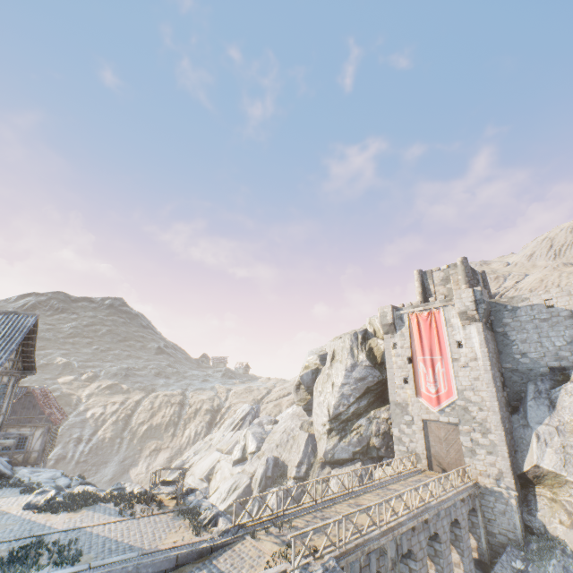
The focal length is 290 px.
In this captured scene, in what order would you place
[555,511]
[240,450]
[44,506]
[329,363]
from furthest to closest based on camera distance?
1. [240,450]
2. [329,363]
3. [555,511]
4. [44,506]

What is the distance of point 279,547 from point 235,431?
121ft

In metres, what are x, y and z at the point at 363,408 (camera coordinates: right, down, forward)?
(8.35, 13.18, 30.89)

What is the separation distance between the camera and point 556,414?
20.0 m

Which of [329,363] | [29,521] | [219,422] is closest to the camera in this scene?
[29,521]

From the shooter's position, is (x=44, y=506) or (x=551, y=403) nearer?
(x=44, y=506)

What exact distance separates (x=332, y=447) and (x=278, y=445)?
378 inches

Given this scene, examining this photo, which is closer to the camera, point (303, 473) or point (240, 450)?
point (303, 473)

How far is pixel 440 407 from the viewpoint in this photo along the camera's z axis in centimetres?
2439

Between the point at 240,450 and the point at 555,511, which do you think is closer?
the point at 555,511

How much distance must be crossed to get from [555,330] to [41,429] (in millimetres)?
42965

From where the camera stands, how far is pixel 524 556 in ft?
59.2

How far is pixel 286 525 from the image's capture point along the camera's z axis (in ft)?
46.3

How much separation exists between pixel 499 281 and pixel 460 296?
61.7 m

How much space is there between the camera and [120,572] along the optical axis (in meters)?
10.8

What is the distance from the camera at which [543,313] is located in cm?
2305

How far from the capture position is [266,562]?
11.3 m

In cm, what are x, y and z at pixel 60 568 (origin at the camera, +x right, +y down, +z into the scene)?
(-847, 1058, 1073)

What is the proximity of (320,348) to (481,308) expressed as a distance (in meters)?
24.8

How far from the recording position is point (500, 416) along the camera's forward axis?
70.0ft

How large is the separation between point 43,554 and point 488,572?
25562 mm

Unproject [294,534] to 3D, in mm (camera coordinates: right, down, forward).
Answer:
(287, 9343, 10812)

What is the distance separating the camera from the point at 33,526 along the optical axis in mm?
13773
